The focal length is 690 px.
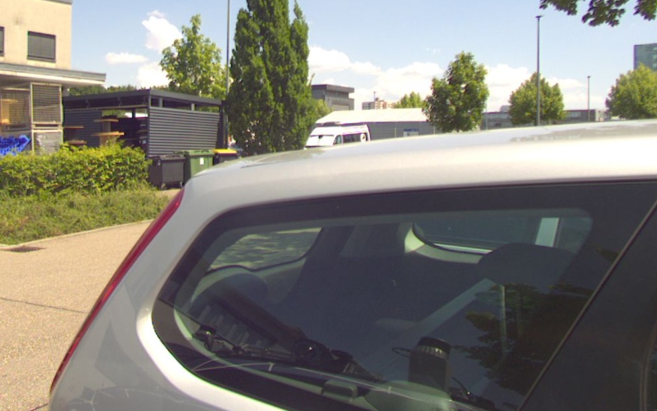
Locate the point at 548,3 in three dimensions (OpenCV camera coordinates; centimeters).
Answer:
(317, -290, 1069)

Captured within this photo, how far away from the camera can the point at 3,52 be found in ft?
96.4

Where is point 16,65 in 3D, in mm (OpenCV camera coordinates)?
(-13205, -5735, 27152)

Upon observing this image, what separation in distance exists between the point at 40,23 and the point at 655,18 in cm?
2782

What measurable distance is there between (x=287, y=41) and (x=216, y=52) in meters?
8.38

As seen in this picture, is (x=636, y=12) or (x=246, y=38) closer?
(x=636, y=12)

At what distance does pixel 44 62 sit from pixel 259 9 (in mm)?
11946

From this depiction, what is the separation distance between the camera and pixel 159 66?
3412 centimetres

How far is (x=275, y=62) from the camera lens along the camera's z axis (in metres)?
26.3

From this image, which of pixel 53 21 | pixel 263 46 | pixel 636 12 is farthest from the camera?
pixel 53 21

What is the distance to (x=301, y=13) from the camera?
87.8 ft

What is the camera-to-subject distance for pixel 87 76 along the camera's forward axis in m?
30.1

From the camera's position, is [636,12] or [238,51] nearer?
[636,12]

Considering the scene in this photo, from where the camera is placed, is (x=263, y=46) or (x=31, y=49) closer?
(x=263, y=46)

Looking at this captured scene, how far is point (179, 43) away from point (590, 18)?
1008 inches

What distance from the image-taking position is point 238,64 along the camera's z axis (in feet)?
88.5

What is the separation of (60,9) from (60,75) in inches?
204

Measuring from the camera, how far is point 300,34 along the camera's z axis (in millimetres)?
26448

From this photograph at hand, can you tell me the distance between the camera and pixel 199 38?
33.1 metres

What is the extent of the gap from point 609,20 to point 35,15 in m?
27.1

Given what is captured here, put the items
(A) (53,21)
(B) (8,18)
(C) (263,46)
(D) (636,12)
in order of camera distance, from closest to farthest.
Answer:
(D) (636,12)
(C) (263,46)
(B) (8,18)
(A) (53,21)

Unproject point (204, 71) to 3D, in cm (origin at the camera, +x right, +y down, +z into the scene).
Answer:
(-611, -642, 3327)

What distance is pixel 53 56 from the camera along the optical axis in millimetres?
31761
